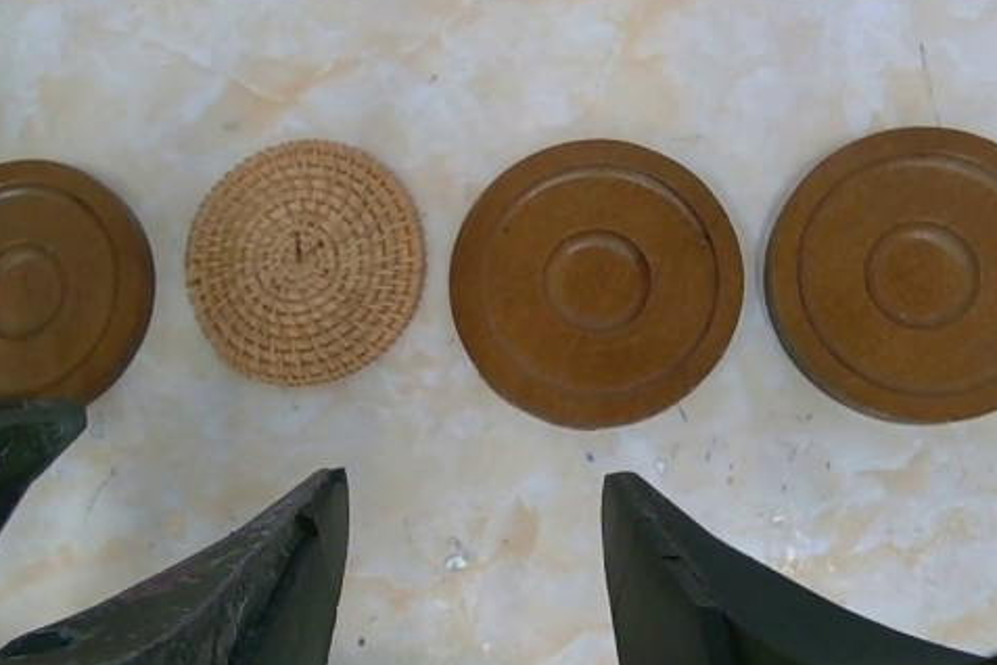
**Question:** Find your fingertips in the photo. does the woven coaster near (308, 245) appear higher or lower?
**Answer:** higher

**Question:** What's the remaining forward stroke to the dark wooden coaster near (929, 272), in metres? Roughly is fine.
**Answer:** 0.14 metres

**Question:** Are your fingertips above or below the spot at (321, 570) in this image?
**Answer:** above

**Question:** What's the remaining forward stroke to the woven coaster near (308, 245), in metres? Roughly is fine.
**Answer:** 0.17 metres

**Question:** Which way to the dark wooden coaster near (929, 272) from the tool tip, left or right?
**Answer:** right

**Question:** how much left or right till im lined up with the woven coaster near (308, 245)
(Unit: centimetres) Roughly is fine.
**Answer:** left 7 centimetres

